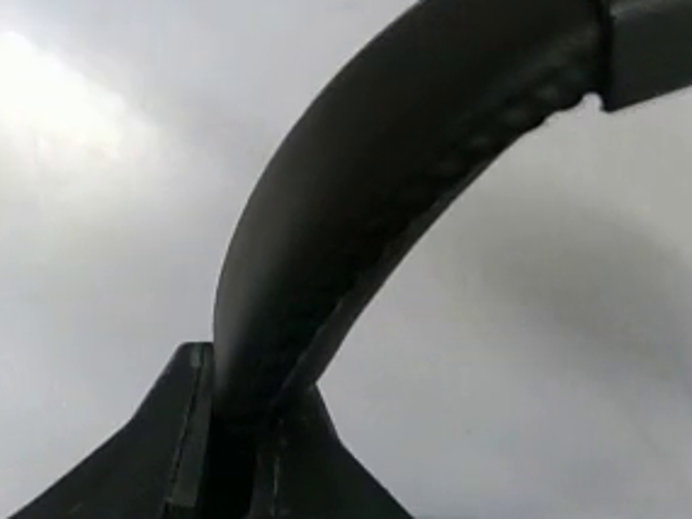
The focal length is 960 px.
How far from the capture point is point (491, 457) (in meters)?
0.385

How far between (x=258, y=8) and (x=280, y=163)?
26.8 centimetres

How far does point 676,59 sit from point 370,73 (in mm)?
29

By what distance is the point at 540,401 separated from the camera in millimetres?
389

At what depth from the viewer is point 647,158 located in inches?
15.63

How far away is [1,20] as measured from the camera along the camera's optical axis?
33.7 cm

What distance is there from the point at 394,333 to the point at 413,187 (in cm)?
28.5

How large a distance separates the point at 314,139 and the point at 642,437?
1.100 ft

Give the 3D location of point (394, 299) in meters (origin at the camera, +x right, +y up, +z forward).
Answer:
(0.018, -0.016, 0.374)

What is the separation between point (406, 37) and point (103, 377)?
27.8 centimetres

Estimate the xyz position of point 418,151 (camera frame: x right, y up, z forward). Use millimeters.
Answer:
(7, 10, 91)

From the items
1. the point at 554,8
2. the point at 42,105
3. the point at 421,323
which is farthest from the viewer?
the point at 421,323

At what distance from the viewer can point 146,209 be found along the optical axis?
352mm

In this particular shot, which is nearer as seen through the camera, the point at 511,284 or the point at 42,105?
the point at 42,105

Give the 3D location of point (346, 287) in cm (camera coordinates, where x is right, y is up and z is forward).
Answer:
(0.0, -0.3, 9.7)

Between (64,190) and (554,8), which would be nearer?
(554,8)

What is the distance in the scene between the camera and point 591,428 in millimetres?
394

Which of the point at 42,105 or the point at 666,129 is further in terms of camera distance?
the point at 666,129

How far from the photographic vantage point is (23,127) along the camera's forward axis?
34.0 centimetres

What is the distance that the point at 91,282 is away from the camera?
1.141 feet

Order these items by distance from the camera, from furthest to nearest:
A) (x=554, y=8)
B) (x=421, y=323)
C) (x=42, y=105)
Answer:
(x=421, y=323)
(x=42, y=105)
(x=554, y=8)

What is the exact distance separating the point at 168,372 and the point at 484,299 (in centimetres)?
25.9

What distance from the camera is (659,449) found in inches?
15.83
